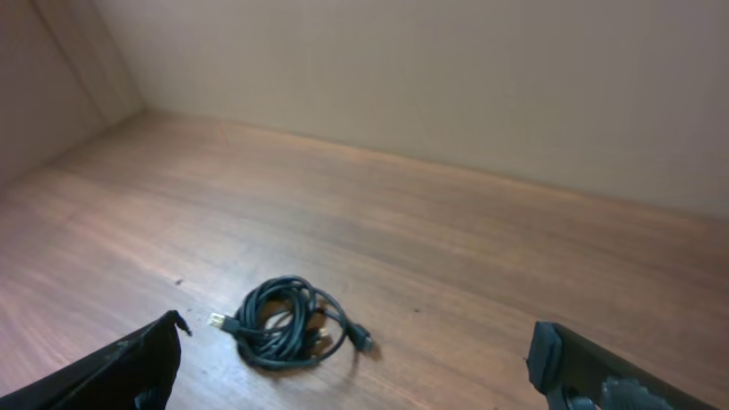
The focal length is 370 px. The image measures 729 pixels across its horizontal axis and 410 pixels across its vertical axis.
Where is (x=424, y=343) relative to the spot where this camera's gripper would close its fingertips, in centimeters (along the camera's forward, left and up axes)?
(30.6, -6.9, -11.7)

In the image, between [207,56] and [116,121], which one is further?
[116,121]

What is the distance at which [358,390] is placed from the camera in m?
0.37

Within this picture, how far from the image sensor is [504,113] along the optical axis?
53.3 cm

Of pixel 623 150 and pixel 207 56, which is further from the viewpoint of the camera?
pixel 207 56

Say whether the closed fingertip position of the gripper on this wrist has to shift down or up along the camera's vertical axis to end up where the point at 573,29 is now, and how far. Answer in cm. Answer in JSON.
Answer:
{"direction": "up", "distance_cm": 24.1}

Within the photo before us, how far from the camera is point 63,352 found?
445mm

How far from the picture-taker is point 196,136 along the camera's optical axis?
2.702 feet

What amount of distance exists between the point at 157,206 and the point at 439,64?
1.725 feet

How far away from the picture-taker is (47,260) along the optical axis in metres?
0.57

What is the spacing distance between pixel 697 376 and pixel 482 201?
0.987ft

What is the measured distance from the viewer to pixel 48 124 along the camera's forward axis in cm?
80.6

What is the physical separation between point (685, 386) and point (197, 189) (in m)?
0.71

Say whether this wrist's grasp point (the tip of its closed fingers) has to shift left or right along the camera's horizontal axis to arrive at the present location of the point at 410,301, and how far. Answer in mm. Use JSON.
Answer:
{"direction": "right", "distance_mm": 60}

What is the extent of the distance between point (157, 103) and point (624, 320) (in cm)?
106.2

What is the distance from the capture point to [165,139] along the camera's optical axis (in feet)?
2.73

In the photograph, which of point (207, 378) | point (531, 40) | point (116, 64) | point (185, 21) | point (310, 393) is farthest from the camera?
point (116, 64)

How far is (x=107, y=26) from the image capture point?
33.74 inches

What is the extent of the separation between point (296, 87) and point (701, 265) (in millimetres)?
653

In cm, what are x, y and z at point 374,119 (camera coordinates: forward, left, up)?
(65.2, -2.4, 15.0)

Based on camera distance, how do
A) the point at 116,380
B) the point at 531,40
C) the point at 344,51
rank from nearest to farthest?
the point at 116,380 < the point at 531,40 < the point at 344,51

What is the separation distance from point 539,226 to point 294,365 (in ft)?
1.20

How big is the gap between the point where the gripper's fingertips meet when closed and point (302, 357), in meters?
0.34

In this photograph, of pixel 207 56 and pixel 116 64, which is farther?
pixel 116 64

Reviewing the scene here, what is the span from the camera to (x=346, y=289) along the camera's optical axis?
0.47 meters

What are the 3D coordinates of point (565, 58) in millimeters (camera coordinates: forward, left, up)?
(452, -253, 179)

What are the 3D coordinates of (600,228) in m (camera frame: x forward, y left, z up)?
(0.489, -0.321, -0.032)
